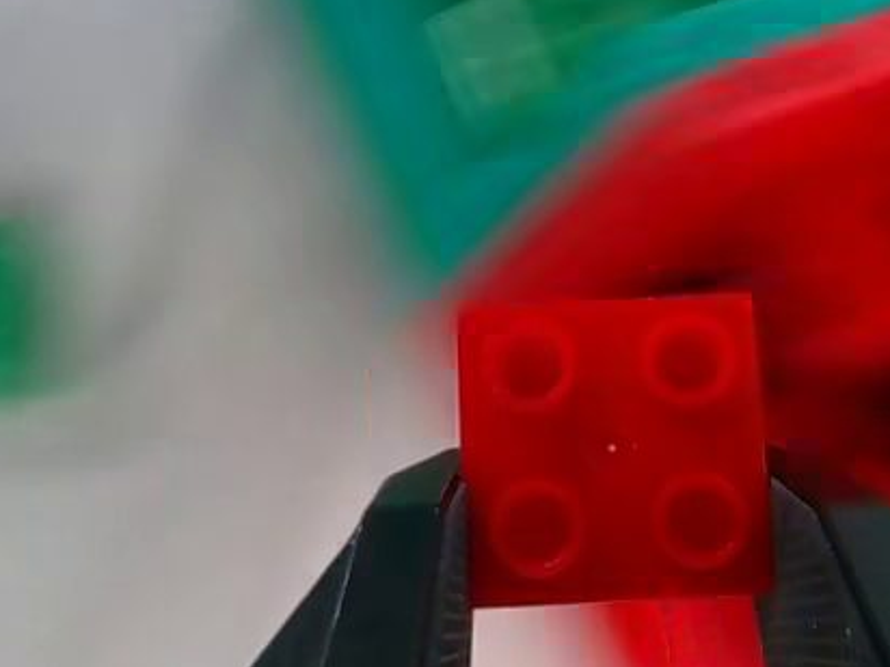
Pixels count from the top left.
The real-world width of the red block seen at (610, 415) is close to 3.0 cm.
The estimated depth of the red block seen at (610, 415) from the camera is 8.7 cm.
